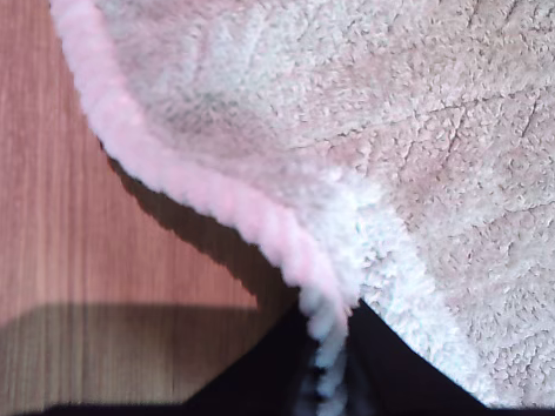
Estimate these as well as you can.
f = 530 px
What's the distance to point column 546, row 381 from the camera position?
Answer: Point column 546, row 381 sits about 0.179 meters away.
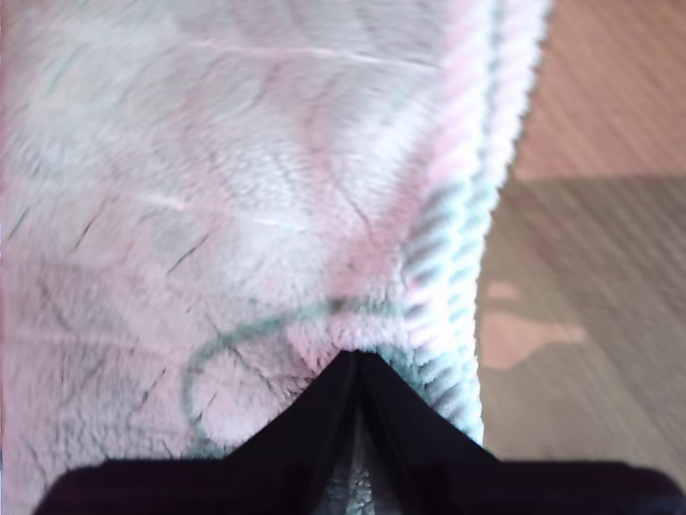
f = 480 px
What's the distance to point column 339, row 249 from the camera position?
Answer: Point column 339, row 249 sits about 0.127 meters away.
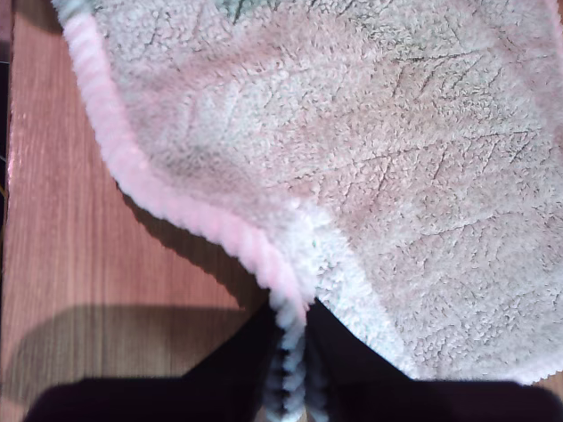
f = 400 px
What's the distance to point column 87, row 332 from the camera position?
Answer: Point column 87, row 332 sits about 0.133 meters away.
